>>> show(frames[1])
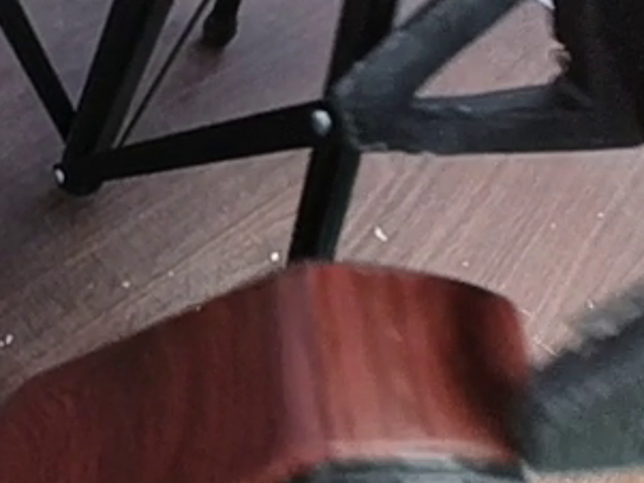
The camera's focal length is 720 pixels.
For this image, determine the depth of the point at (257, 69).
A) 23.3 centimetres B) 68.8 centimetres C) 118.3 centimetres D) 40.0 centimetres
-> D
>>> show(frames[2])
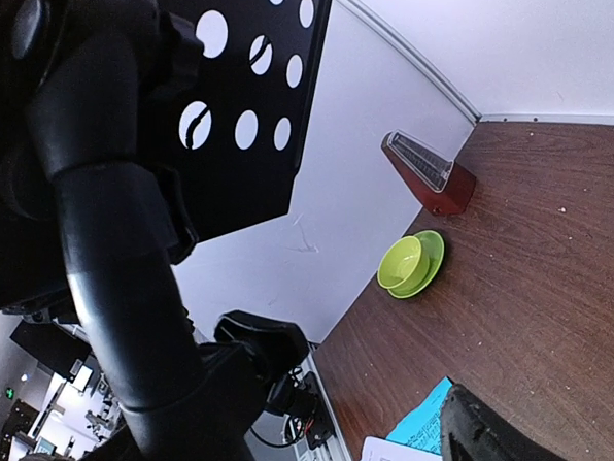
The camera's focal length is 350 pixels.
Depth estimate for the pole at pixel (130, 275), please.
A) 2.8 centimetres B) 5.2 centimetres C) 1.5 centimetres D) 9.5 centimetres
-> B
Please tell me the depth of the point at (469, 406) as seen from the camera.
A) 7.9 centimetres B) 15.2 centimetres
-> A
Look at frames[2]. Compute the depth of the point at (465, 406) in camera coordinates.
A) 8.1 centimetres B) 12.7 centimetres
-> A
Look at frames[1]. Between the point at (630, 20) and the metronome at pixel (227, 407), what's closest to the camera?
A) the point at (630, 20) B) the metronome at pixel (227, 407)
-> B
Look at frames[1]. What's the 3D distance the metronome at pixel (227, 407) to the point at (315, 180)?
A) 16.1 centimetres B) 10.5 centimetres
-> B
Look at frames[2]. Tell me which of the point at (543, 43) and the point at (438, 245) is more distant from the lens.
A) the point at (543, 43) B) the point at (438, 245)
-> B
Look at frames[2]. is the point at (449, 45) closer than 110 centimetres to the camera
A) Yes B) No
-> A
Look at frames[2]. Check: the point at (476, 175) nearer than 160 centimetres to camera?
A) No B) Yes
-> B
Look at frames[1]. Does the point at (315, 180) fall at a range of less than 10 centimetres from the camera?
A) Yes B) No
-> B
